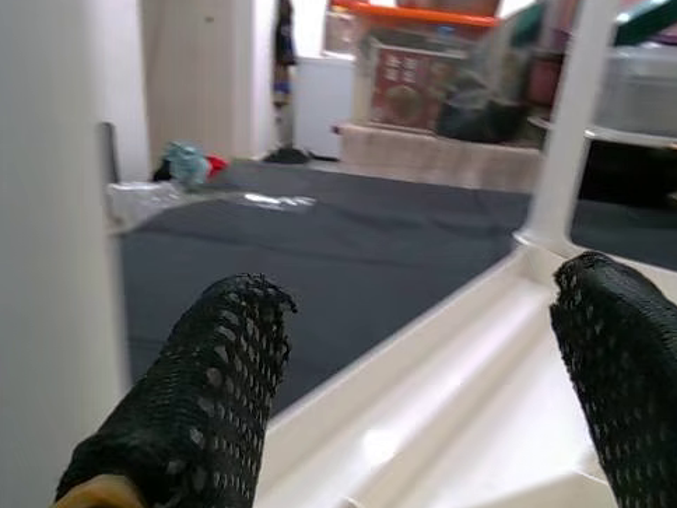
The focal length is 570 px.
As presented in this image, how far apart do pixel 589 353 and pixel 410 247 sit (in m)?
0.495

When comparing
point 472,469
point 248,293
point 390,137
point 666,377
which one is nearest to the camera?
point 666,377

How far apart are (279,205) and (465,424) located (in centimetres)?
45.5

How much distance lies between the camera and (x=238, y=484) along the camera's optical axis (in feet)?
0.242

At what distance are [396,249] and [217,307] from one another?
485 millimetres

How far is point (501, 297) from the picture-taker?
42.9 cm

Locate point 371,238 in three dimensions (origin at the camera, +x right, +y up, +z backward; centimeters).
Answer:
(3.5, 1.6, -59.4)

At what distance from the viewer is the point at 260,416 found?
8.5cm

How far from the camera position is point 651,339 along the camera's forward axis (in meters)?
0.067

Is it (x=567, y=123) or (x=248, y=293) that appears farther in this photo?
(x=567, y=123)

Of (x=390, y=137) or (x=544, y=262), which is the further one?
(x=390, y=137)

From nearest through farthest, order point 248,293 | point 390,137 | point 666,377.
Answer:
1. point 666,377
2. point 248,293
3. point 390,137

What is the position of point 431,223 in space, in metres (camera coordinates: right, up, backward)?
(0.111, 0.036, -0.664)

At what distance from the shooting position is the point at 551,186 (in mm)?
499

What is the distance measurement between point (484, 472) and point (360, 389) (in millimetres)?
68

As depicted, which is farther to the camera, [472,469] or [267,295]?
[472,469]

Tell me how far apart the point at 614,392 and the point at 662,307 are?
0.043 feet

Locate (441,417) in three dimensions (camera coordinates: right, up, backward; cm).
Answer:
(5.0, -8.0, -27.2)

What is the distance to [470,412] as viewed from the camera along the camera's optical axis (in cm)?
28.6

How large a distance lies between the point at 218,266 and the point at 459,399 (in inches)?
10.80

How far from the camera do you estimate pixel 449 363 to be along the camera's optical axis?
1.068 ft

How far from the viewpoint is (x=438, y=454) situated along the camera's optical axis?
0.842ft

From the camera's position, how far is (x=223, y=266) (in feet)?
1.636
